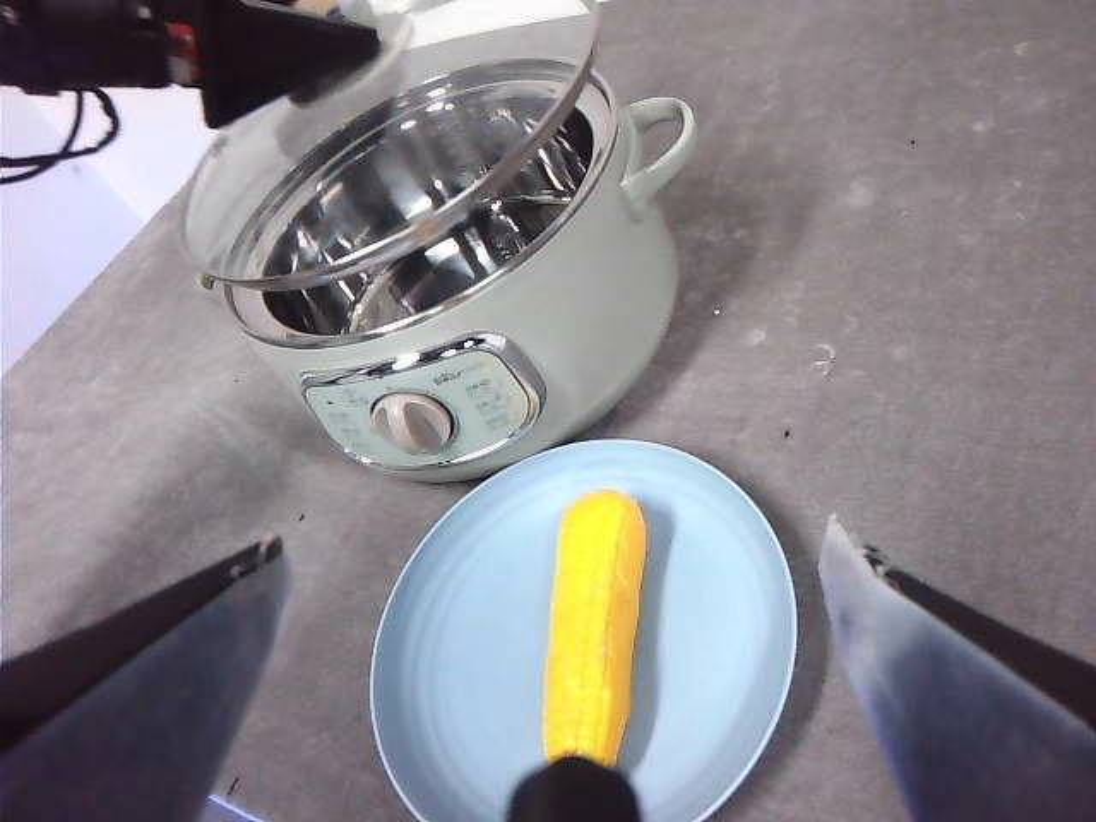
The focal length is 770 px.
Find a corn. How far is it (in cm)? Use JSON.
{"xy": [603, 531], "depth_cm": 35.7}
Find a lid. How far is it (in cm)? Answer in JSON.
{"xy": [379, 161], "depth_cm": 50.3}
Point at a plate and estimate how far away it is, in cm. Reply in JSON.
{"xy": [463, 634], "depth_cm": 38.9}
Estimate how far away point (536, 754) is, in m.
0.338
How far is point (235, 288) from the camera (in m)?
0.433
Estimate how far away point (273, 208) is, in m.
0.479
